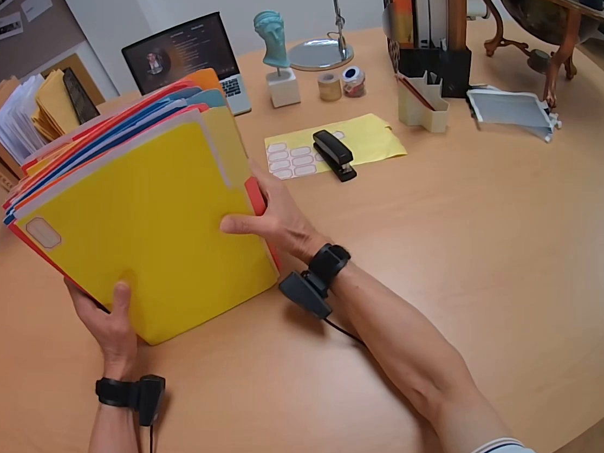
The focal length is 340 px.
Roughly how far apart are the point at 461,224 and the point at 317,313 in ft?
0.97

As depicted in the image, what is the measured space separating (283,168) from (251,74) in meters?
0.41

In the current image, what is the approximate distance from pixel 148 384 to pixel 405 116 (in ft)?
2.18

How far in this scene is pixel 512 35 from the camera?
726 millimetres

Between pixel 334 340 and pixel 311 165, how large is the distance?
33.8 cm

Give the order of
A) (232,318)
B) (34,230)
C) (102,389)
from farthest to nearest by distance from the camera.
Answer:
(232,318), (102,389), (34,230)

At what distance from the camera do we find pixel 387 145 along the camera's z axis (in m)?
0.64

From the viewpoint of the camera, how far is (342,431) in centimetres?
36.0

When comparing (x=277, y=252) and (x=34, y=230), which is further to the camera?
(x=277, y=252)

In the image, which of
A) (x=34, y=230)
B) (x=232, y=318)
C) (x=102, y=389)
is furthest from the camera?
(x=232, y=318)

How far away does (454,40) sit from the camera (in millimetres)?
607

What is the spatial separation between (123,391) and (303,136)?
0.58 meters

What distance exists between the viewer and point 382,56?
85.7 cm

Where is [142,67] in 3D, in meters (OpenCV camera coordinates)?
(-0.437, -0.464, 0.801)

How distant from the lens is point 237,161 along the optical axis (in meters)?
0.34

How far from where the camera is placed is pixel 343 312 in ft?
1.32

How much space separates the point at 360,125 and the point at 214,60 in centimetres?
47.0

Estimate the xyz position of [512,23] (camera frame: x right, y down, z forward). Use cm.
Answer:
(65.4, -57.5, 70.0)

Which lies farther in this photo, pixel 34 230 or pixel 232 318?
pixel 232 318

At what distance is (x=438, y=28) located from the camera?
626mm

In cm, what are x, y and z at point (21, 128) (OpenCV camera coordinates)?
(-58.5, -21.9, 50.4)

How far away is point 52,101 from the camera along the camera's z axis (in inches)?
21.22
